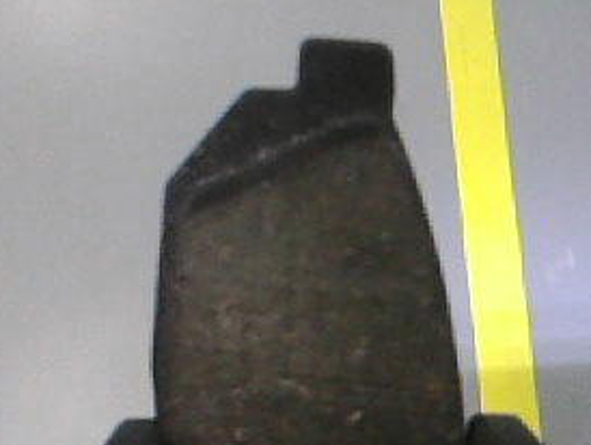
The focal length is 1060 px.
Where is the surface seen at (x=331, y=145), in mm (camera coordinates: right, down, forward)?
(4, -9, 121)

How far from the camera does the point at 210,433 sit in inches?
4.63

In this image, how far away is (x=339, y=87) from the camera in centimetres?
13.4

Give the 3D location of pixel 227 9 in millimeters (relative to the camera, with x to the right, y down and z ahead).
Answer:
(-70, -223, 1119)

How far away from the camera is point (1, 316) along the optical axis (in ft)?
3.50

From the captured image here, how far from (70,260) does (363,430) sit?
984 mm

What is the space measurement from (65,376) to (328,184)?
97.1 cm

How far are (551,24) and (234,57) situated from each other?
0.34m

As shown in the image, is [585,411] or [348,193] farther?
[585,411]

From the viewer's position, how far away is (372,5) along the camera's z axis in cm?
111.8

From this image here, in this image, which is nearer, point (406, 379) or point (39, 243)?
point (406, 379)

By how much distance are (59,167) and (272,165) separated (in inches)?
39.49

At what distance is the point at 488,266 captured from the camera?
42.15 inches

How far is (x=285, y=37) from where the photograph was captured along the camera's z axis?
1.11 meters

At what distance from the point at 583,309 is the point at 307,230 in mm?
986

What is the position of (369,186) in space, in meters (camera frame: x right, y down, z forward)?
(0.009, -0.004, 0.121)

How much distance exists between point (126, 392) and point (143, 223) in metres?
0.17

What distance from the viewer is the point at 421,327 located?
119 millimetres

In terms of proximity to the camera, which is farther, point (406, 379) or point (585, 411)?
point (585, 411)

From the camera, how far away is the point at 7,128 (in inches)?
43.48

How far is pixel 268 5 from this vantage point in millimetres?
1119
